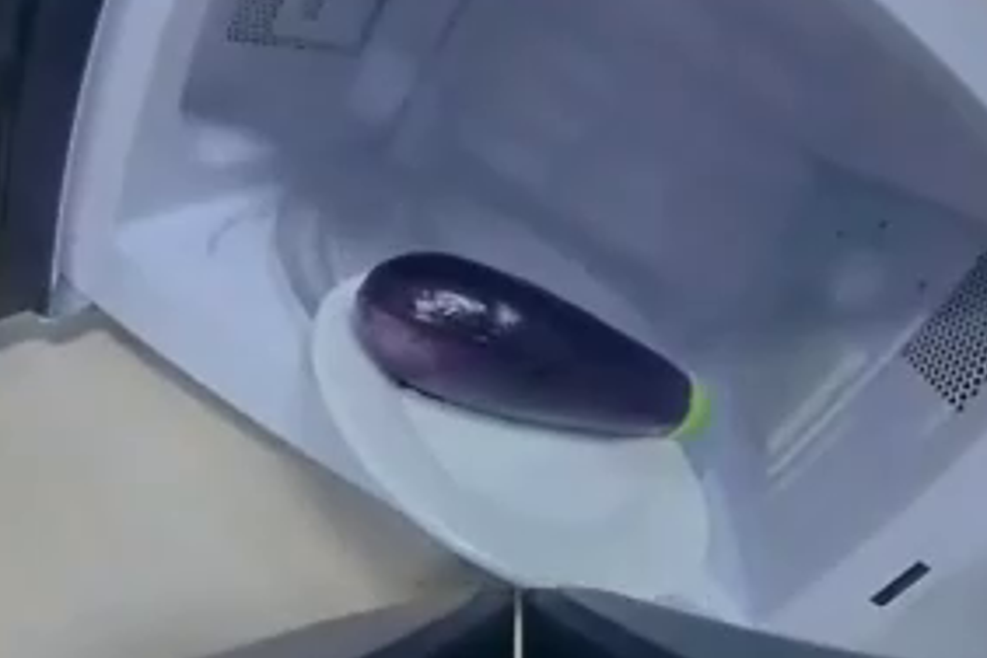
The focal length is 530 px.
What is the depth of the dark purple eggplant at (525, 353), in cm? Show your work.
Physical span ~ 4.2 cm
Endpoints: (499, 422), (549, 291)
Span in pixels = sqrt((549 - 499)**2 + (422 - 291)**2) = 140 px
Depth = focal length * physical span / span in pixels = 530 * 4.2 / 140 = 15.9 cm
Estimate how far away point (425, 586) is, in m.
0.184
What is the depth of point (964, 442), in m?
0.142
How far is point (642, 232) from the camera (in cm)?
38.8
